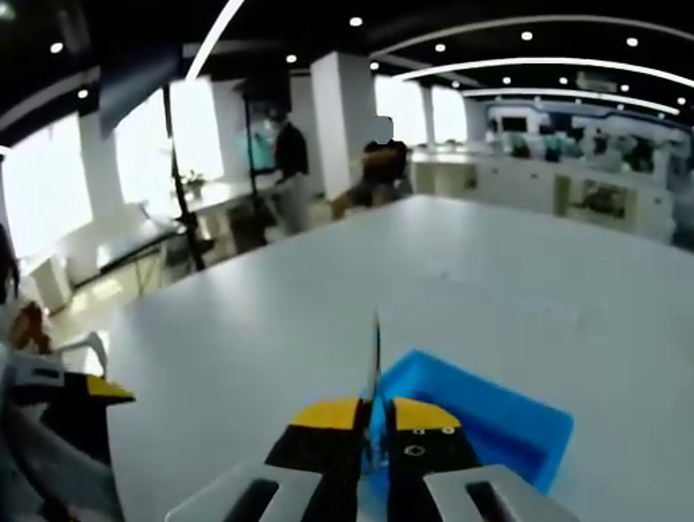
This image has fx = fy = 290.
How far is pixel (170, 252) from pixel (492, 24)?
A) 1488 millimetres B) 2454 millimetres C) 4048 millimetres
C)
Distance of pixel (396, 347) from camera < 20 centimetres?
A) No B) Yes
A)
